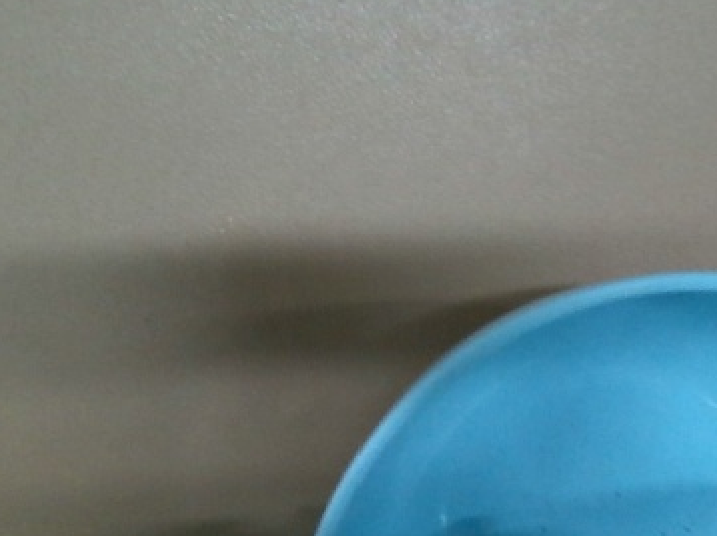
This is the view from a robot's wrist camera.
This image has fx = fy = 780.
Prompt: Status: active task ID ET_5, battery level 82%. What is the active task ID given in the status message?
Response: ET_5

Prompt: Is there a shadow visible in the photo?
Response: Yes, there is.

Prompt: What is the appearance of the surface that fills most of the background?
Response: It is a plain, greyish-brown surface with shadows across it.

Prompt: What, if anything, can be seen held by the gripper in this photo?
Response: No gripper fingers are visible, and nothing is seen being held.

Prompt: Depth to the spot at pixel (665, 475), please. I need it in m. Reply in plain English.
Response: The scene depth at the spot at pixel (665, 475) is 0.172 m.

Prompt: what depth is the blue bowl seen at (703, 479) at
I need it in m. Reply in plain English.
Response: The blue bowl seen at (703, 479) sits 0.171 m from the camera.

